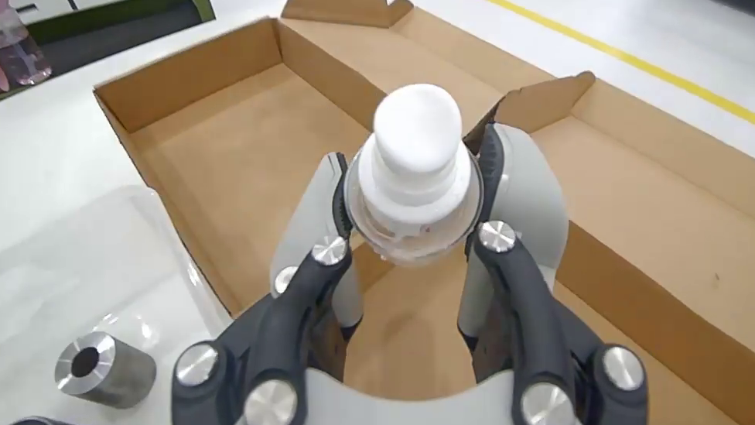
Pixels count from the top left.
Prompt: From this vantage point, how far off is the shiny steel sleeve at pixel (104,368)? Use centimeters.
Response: 21.5 centimeters

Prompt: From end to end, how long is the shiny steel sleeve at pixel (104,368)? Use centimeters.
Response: 6.0 centimeters

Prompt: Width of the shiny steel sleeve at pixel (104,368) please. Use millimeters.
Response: 40 millimeters

